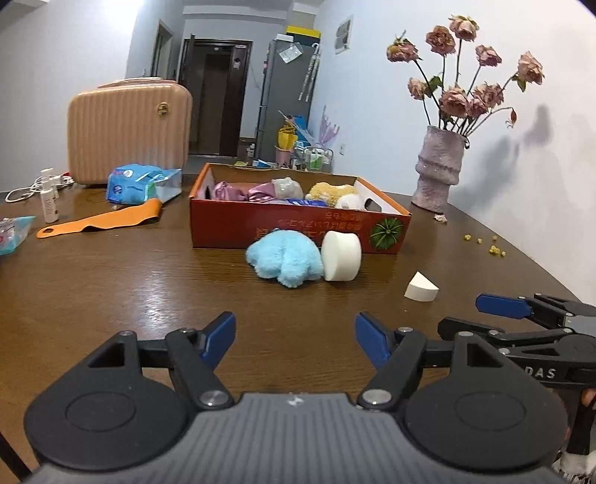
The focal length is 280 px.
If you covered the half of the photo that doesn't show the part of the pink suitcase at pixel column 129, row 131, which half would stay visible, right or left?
Left
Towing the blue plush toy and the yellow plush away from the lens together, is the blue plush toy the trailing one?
Yes
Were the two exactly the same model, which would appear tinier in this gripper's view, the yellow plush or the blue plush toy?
The yellow plush
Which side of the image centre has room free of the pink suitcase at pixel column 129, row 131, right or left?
Right
